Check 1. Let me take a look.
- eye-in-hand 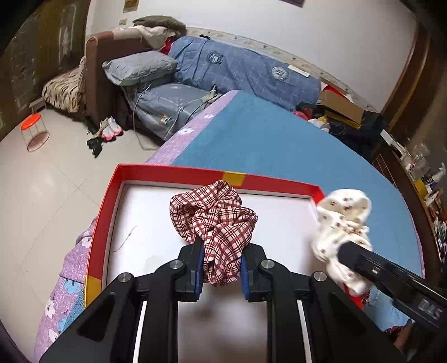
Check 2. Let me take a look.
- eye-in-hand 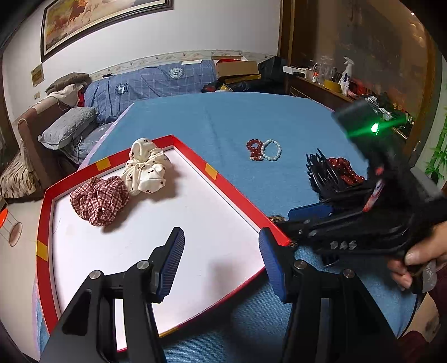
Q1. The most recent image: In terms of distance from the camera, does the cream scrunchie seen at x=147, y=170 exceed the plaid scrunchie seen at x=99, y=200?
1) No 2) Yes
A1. 2) Yes

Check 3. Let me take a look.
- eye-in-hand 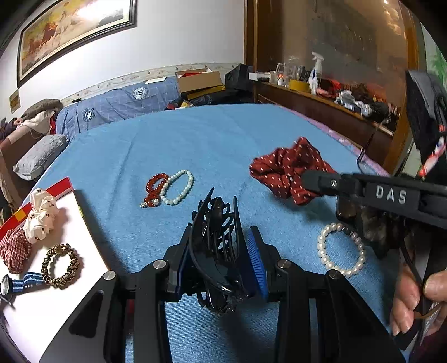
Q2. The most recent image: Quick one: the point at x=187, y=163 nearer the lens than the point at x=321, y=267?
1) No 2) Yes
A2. 1) No

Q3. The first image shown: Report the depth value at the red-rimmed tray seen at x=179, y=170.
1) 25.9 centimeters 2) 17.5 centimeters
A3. 2) 17.5 centimeters

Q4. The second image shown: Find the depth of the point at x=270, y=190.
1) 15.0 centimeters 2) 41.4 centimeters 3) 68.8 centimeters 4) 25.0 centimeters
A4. 4) 25.0 centimeters

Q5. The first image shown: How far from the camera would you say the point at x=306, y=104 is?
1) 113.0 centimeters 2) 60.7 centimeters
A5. 1) 113.0 centimeters

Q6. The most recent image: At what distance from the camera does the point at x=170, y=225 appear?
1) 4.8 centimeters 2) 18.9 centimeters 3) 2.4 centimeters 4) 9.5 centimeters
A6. 2) 18.9 centimeters

